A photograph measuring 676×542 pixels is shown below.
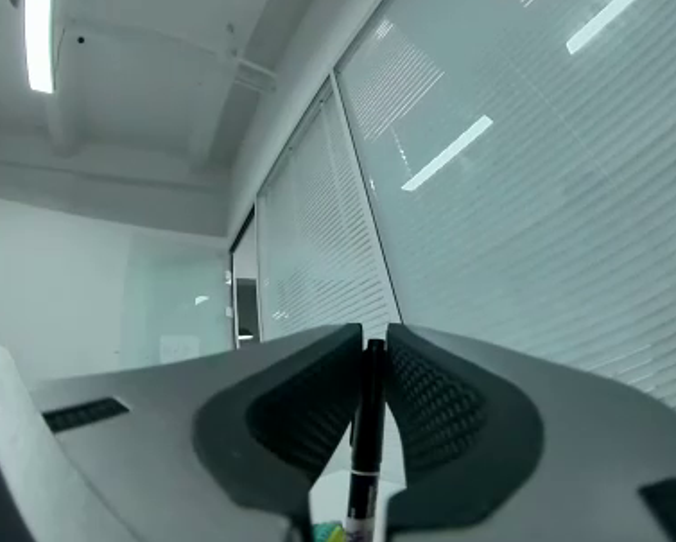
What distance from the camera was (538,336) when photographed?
1.374 ft

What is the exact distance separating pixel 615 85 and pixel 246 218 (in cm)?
228.4

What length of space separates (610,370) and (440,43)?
2.860ft

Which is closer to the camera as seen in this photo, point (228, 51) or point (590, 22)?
point (590, 22)

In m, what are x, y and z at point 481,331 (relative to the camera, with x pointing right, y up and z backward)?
(0.286, -0.135, -0.519)

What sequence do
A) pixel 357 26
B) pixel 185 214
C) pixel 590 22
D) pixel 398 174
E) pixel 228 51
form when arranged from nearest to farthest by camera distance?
pixel 590 22 < pixel 398 174 < pixel 357 26 < pixel 228 51 < pixel 185 214

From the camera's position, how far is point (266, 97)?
6.529 feet

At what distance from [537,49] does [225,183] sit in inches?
121.68

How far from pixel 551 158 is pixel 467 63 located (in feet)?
1.148

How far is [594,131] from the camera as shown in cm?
29.3

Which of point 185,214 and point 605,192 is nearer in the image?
point 605,192

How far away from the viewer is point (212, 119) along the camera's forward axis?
7.418ft

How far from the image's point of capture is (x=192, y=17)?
1.341 m

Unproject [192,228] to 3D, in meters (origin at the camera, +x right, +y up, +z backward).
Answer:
(-1.422, 0.351, -2.533)

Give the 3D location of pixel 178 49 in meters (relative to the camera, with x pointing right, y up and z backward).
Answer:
(-1.361, 1.626, -1.559)

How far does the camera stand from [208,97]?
2033mm

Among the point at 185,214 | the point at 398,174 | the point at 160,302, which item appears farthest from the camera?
the point at 185,214

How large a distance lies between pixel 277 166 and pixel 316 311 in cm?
101.8

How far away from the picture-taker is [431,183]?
2.031 feet

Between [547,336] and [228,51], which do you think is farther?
[228,51]

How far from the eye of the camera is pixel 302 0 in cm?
136.5

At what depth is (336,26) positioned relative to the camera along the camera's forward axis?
1.034m

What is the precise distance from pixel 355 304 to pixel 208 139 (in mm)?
2551
